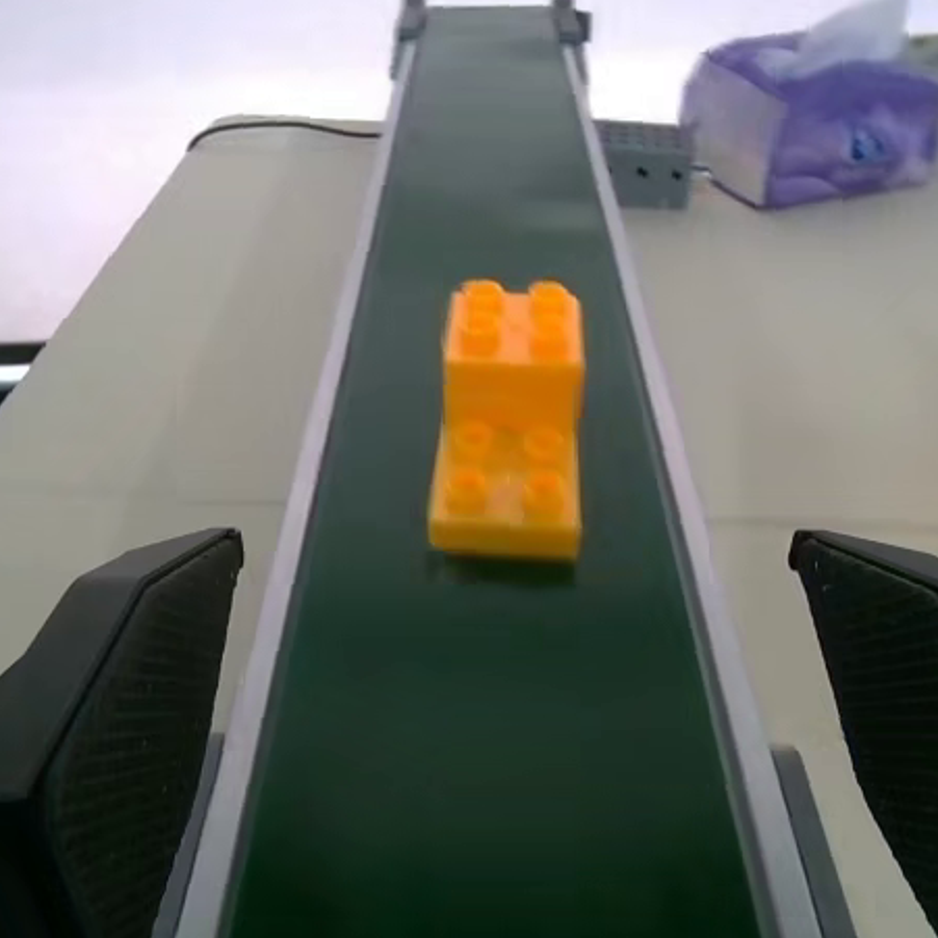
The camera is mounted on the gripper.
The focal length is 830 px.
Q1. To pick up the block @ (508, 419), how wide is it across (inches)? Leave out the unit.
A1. 1.1

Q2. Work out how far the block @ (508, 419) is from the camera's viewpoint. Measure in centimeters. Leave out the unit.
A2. 17.1

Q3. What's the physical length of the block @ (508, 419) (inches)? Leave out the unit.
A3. 2.2

